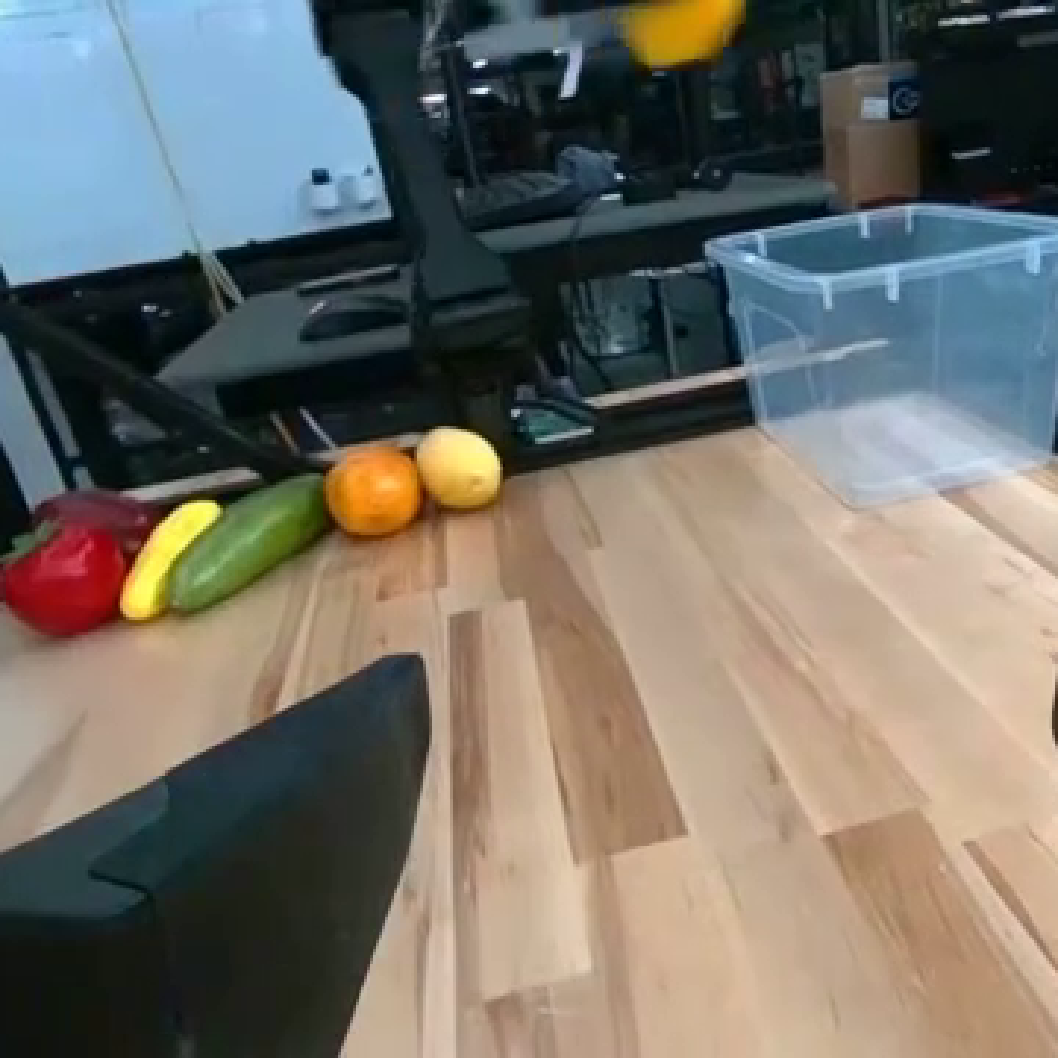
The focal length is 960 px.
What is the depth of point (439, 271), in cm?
69.4
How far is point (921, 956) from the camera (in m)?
0.290
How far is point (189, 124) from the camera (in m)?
2.808
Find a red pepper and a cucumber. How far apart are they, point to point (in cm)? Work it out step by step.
Red pepper: pixel (69, 568), depth ≈ 57.9 cm
Cucumber: pixel (277, 518), depth ≈ 64.1 cm
Gap across the image ≈ 10.8 cm
Depth gap = 64.1 − 57.9 = 6.2 cm
Total distance = √(gap across the image² + depth gap²) = √(10.8² + 6.2²) = 12.5 cm
